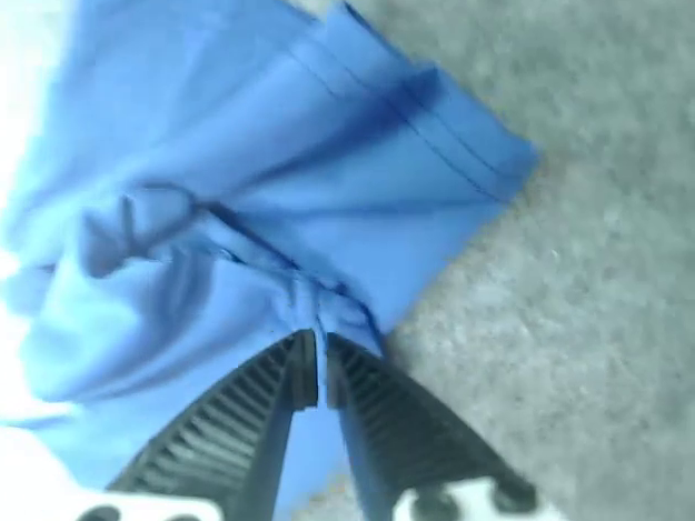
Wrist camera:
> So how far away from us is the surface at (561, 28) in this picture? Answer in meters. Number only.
0.160
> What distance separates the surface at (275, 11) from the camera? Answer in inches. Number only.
6.6
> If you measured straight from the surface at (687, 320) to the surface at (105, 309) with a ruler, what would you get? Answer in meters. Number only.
0.195
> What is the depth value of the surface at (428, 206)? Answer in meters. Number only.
0.163
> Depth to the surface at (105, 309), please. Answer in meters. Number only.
0.158
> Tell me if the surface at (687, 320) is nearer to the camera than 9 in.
yes
